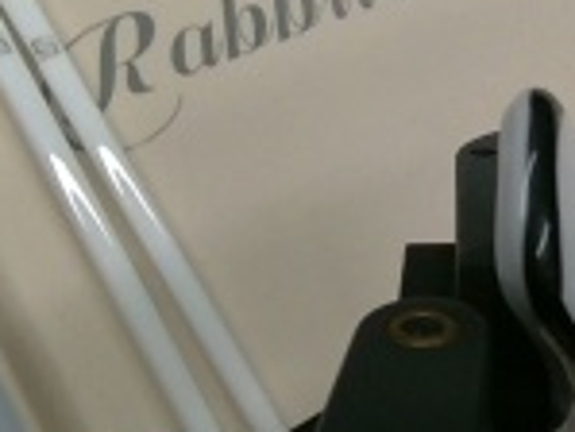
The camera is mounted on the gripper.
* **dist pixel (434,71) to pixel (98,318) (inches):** 3.8
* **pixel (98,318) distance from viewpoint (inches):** 7.2
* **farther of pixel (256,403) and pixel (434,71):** pixel (434,71)
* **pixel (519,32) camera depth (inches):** 8.6
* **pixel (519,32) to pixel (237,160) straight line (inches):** 3.3
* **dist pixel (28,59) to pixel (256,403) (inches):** 3.5
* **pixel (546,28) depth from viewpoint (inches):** 8.6
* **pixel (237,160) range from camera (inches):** 7.8
